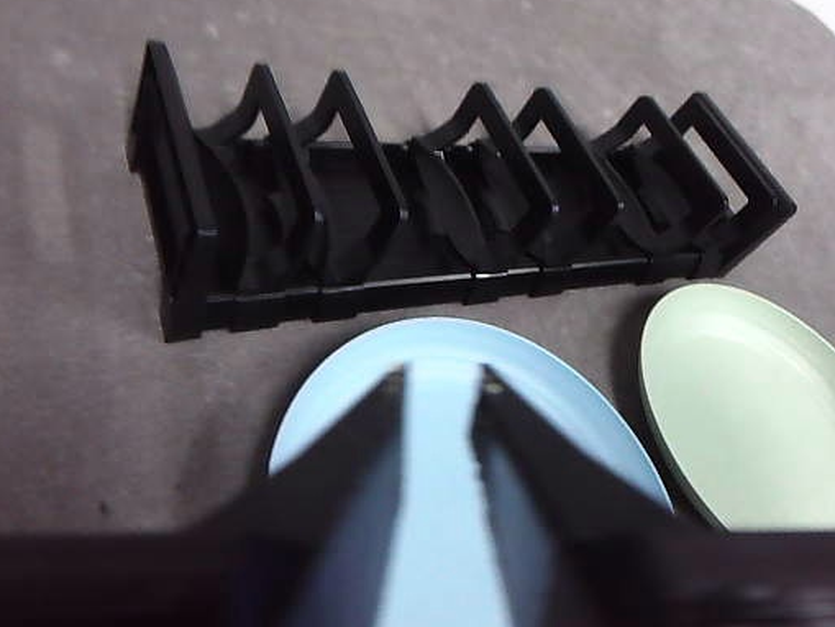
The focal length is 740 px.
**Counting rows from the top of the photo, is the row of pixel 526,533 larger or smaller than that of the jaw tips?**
The row number is larger for pixel 526,533.

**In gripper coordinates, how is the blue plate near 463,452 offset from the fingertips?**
Looks like 1.0 centimeters right, 15.6 centimeters down and 19.3 centimeters forward.

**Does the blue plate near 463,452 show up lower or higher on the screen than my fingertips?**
The blue plate near 463,452 is lower in the camera image.

